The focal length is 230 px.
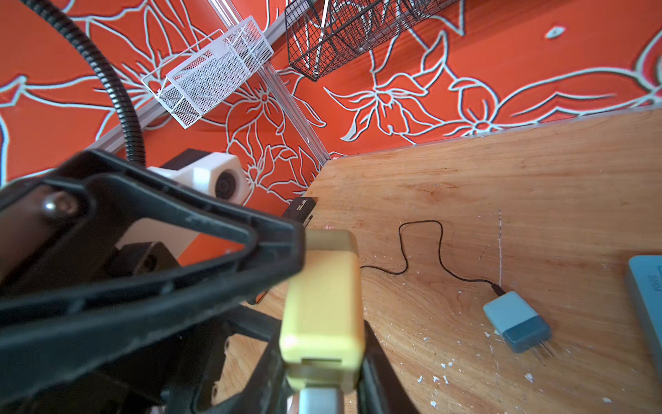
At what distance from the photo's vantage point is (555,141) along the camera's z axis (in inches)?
15.58

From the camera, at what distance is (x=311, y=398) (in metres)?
0.073

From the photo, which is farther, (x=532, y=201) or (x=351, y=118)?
(x=351, y=118)

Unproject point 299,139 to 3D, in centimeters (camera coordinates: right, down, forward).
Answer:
(-9.0, -21.0, 84.6)

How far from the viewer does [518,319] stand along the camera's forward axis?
248mm

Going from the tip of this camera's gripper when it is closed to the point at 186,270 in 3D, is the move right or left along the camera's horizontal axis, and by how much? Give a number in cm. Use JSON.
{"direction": "left", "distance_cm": 4.0}

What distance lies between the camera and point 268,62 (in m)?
0.724

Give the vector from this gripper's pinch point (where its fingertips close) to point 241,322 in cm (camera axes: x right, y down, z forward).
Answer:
(-4.5, 1.1, 3.1)

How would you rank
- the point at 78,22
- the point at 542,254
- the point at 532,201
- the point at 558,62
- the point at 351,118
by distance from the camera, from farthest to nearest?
the point at 351,118, the point at 78,22, the point at 558,62, the point at 532,201, the point at 542,254

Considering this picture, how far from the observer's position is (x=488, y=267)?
0.324m

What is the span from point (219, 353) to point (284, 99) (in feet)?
2.554

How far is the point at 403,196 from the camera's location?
51.6 cm

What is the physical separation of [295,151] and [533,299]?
71.8cm

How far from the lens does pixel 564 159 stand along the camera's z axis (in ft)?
1.206

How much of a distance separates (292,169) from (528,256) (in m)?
0.671

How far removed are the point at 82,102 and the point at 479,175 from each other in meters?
0.795

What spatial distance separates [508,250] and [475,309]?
0.093 metres

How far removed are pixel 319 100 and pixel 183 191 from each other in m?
0.717

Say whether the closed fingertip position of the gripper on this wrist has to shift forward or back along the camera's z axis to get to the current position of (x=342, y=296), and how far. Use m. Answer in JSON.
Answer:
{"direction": "back", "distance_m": 0.019}

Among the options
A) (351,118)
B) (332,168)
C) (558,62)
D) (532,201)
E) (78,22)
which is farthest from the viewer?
(332,168)

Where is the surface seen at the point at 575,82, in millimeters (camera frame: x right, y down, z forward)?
(429, -188, 393)

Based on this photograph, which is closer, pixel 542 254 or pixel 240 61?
pixel 542 254

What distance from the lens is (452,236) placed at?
0.386m

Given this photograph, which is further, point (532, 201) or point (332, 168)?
point (332, 168)

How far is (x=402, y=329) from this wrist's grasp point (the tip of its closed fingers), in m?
0.290

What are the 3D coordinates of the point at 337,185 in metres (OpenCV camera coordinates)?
(0.043, -0.048, 0.711)

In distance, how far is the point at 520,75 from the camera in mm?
426
